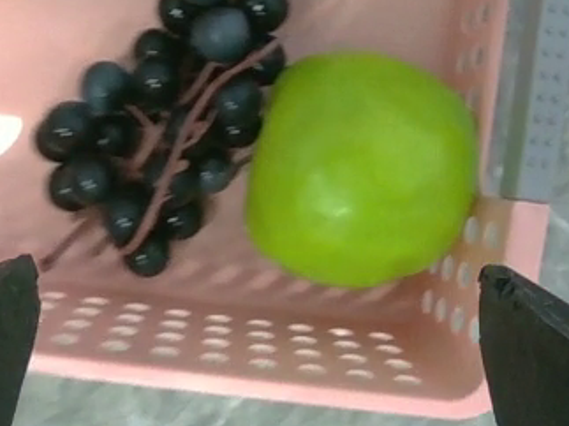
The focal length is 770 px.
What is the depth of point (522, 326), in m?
0.120
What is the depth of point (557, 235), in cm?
30.6
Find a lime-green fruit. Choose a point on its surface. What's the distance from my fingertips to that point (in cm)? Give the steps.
Where the fingertips would meet: pixel (252, 281), depth ≈ 14.9 cm
Lime-green fruit: pixel (369, 148), depth ≈ 22.8 cm
Forward = object depth - fingertip depth = 22.8 - 14.9 = 7.9 cm
Right of the fingertips ≈ 3.2 cm
Down from the fingertips ≈ -2.9 cm
Total distance = sqrt(forward^2 + right^2 + down^2) = sqrt(7.9^2 + 3.2^2 + (-2.9)^2) = 9.0 cm
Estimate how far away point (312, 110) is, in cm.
23.4
